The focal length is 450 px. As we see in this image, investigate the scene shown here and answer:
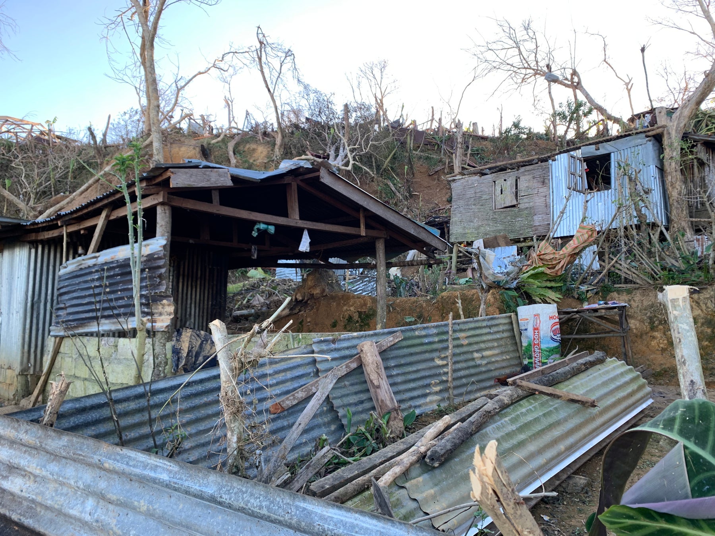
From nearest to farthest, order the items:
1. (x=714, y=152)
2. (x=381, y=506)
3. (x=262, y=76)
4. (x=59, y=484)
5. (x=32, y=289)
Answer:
(x=59, y=484)
(x=381, y=506)
(x=32, y=289)
(x=714, y=152)
(x=262, y=76)

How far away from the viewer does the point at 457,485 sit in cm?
325

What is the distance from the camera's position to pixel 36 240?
26.5ft

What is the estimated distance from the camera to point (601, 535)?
4.91 feet

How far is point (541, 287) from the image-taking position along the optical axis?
884 cm

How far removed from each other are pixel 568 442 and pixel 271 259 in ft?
30.2

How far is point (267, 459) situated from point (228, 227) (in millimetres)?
7719

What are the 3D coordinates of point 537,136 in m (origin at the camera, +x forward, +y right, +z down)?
(26.17, 10.58, -7.73)

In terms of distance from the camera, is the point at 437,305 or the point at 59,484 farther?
the point at 437,305

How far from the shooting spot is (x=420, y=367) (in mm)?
5145

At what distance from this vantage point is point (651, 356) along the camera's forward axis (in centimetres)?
877

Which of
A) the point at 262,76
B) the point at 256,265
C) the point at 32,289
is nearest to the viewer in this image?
the point at 32,289

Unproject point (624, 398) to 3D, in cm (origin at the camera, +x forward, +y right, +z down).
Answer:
(571, 342, 167)

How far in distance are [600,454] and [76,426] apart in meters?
4.96

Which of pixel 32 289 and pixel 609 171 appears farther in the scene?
pixel 609 171

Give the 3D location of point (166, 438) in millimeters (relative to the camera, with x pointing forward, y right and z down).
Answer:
(3027, -1299, 1156)

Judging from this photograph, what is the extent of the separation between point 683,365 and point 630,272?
8044 millimetres

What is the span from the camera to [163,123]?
73.2ft

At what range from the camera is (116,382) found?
241 inches

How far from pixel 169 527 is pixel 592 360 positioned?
6.03 metres

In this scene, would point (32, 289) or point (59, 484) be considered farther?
point (32, 289)

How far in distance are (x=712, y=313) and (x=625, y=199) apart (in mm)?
4064

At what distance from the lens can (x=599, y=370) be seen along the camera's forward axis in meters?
5.96
